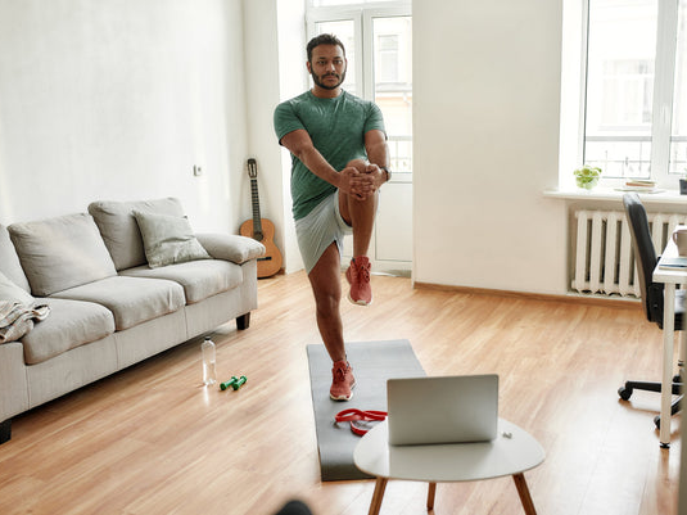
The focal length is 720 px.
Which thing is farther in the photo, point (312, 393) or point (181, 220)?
point (181, 220)

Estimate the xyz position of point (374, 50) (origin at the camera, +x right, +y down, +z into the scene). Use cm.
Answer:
(26, -174, 608)

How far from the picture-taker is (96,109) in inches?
182

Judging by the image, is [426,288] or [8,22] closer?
[8,22]

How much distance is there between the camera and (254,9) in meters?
6.05

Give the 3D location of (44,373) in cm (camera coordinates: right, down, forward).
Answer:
(-133, 52, 323)

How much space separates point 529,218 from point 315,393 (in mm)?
2439

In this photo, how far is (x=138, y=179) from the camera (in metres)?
4.96

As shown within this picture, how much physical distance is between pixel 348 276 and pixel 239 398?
0.89 meters

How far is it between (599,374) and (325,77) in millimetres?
2051

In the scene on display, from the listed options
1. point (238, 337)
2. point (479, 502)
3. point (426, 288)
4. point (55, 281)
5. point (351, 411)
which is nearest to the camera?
point (479, 502)

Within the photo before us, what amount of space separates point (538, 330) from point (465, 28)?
2209 mm

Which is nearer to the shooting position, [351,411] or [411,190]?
[351,411]

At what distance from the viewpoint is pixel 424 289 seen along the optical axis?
566 cm

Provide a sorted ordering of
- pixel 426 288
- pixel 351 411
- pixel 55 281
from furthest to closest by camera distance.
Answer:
1. pixel 426 288
2. pixel 55 281
3. pixel 351 411

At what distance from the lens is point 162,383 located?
377 cm

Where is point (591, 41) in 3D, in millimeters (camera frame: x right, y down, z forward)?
(1758, -1530, 5128)

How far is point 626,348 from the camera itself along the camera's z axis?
4113 mm

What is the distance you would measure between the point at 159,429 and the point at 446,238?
2.96m

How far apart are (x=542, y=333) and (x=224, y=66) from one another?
331 cm

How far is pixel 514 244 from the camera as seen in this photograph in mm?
5294

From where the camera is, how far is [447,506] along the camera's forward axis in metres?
2.48

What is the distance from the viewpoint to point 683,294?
3.38 metres
